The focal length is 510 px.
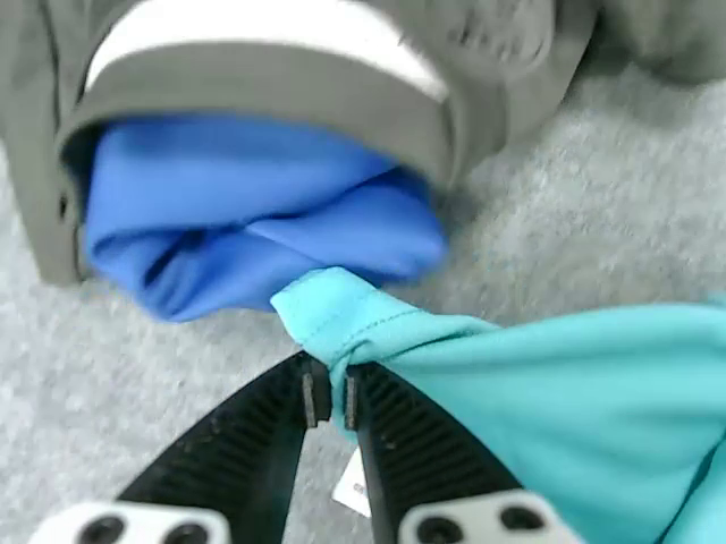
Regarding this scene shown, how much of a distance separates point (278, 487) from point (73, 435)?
12.4cm

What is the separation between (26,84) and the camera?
14.6cm

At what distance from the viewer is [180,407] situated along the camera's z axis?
183mm

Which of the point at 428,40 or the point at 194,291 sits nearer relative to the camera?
the point at 428,40

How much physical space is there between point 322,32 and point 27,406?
0.521 feet

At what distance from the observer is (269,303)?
0.151 m

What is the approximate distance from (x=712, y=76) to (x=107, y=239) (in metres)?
0.181

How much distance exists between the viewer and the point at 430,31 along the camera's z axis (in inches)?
4.52

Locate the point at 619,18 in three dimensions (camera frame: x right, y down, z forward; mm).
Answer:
(74, -68, 142)

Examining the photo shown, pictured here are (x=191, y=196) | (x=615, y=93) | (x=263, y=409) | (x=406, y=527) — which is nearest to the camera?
(x=406, y=527)

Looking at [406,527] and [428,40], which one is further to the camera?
[428,40]

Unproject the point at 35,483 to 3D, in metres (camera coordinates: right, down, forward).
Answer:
(-0.112, 0.077, 0.184)

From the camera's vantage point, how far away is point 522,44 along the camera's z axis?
12.2cm

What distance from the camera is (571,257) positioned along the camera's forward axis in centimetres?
18.6

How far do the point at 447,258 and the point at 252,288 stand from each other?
72mm

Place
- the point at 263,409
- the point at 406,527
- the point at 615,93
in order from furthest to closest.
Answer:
the point at 615,93
the point at 263,409
the point at 406,527

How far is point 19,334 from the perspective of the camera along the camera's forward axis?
6.82 inches

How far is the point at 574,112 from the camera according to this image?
176 millimetres

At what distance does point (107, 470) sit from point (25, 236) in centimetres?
8.7

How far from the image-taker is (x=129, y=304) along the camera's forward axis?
0.574ft

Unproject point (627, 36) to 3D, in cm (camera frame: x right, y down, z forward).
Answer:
(7.9, -6.6, 14.7)

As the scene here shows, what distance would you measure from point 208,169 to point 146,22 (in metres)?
0.034

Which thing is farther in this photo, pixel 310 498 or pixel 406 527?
pixel 310 498
